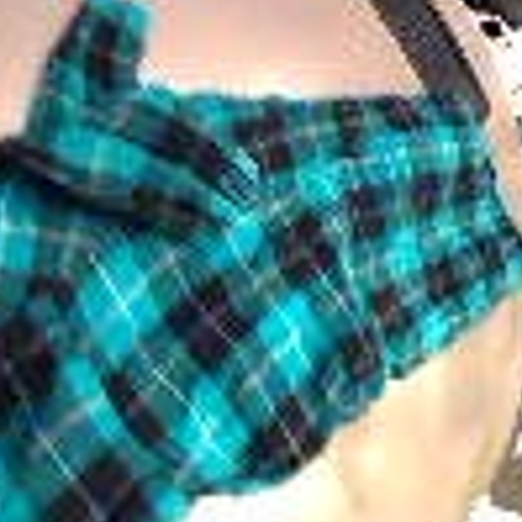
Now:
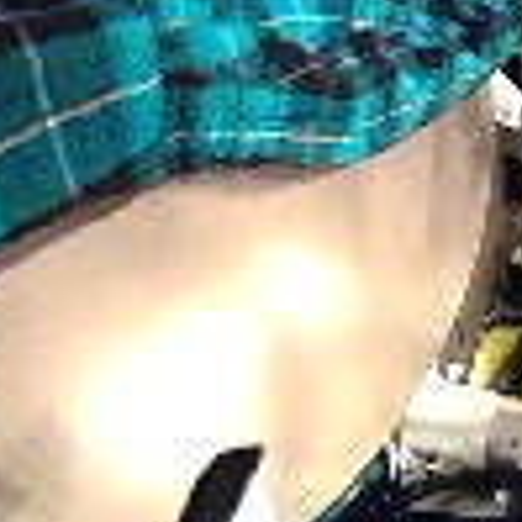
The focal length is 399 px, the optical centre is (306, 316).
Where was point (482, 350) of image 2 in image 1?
out of view
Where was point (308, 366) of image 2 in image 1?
out of view
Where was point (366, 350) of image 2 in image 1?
[421, 517]
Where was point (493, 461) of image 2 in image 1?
out of view
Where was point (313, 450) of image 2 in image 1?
out of view
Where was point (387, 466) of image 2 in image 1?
out of view
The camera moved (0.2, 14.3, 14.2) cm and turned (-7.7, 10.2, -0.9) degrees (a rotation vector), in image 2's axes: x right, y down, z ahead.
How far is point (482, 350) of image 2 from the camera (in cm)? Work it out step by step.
In image 1: out of view, so can't triangulate
Depth ≈ 279.1 cm
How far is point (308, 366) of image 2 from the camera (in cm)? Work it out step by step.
In image 1: out of view, so can't triangulate
Depth ≈ 26.2 cm
